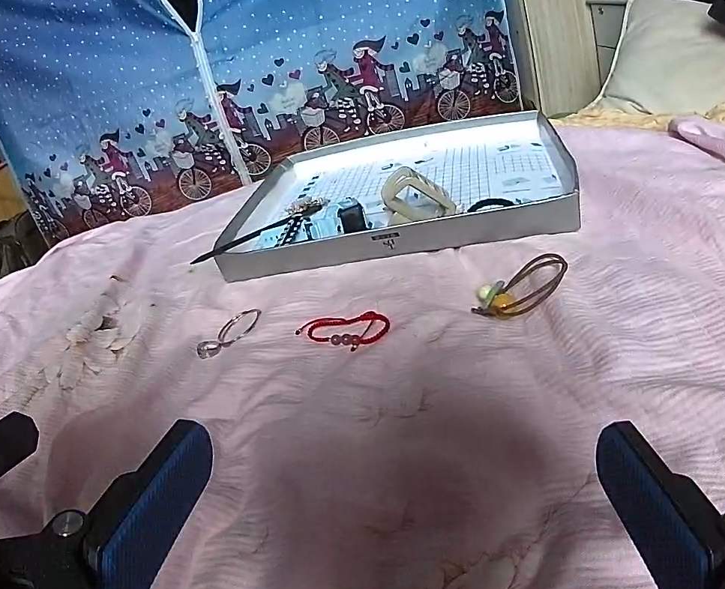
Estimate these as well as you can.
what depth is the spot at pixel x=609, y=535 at 15.4 cm.
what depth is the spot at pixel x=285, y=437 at 26.1 cm.
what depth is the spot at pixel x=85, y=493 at 23.6 cm.
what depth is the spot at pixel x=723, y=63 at 51.5 cm.
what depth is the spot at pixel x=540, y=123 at 51.7 cm.
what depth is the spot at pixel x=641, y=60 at 64.9 cm.
